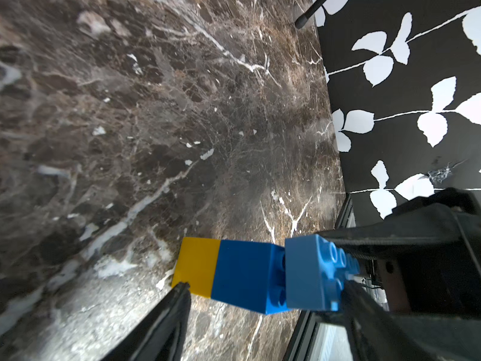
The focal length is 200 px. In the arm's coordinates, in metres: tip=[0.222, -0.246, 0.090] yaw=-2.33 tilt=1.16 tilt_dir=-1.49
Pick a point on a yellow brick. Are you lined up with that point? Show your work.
Yellow brick: at (197, 265)
Spot straight below the gripper: (165, 274)
Gap right in the image ≈ 0.008 m
Gap up in the image ≈ 0.006 m
Image right, in the arm's axes = (cos(yaw), sin(yaw)) = (cos(-2.33), sin(-2.33)) = (-0.688, -0.725)
Image up, in the arm's axes = (-sin(yaw), cos(yaw)) = (0.725, -0.688)
Move = gap right × image right + gap up × image up = 0.008 × (-0.688, -0.725) + 0.006 × (0.725, -0.688) = (-0.001, -0.010) m
New position = tip + move = (0.222, -0.246) + (-0.001, -0.010) = (0.221, -0.256) m
Length of the move = √((-0.001)² + (-0.010)²) = 0.010 m
Lined up (within 0.02 m)? 0.010 < 0.02, so yes
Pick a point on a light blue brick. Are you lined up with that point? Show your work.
Light blue brick: at (313, 274)
Spot straight below the gripper: (165, 274)
Gap right in the image ≈ 0.013 m
Gap up in the image ≈ 0.007 m
Image right, in the arm's axes = (cos(yaw), sin(yaw)) = (cos(-2.33), sin(-2.33)) = (-0.688, -0.725)
Image up, in the arm's axes = (-sin(yaw), cos(yaw)) = (0.725, -0.688)
Move = gap right × image right + gap up × image up = 0.013 × (-0.688, -0.725) + 0.007 × (0.725, -0.688) = (-0.004, -0.014) m
New position = tip + move = (0.222, -0.246) + (-0.004, -0.014) = (0.218, -0.260) m
Length of the move = √((-0.004)² + (-0.014)²) = 0.015 m
Lined up (within 0.02 m)? 0.015 < 0.02, so yes
